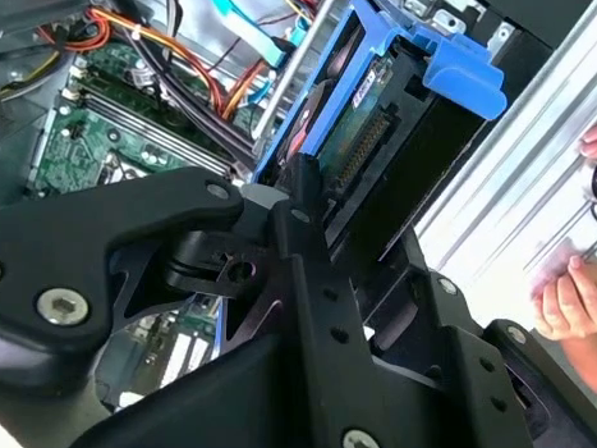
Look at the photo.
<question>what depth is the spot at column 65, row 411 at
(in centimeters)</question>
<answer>approximately 6.7cm</answer>
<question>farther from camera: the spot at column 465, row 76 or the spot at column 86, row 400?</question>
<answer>the spot at column 465, row 76</answer>
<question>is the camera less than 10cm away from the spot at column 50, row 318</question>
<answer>yep</answer>
